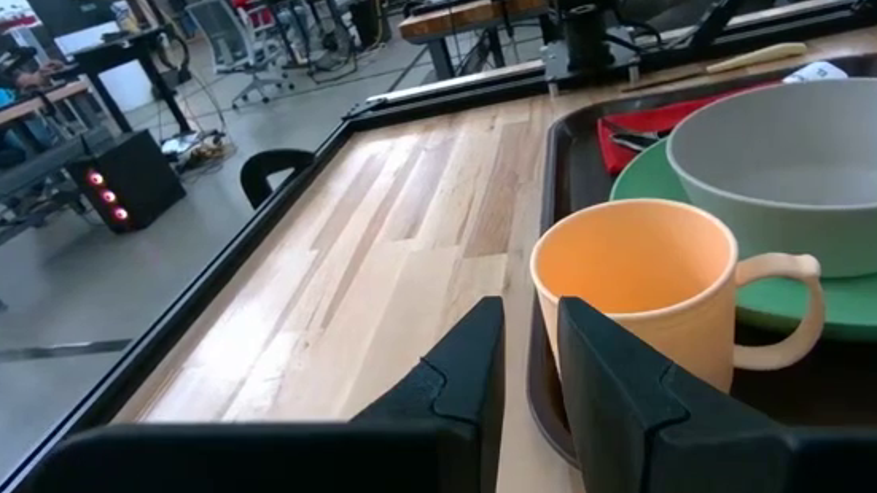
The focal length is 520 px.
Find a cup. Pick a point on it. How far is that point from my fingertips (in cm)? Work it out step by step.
Where the fingertips would meet: at (538, 325), depth: about 11.0 cm
Cup: at (637, 255), depth: about 25.3 cm
Forward = object depth - fingertip depth = 25.3 - 11.0 = 14.3 cm
Right of the fingertips: about 6.2 cm
Down from the fingertips: about -0.9 cm
Straight-line distance = sqrt(forward^2 + right^2 + down^2) = sqrt(14.3^2 + 6.2^2 + (-0.9)^2) = 15.6 cm
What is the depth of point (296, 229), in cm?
53.5
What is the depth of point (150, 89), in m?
4.24
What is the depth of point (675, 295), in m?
0.25
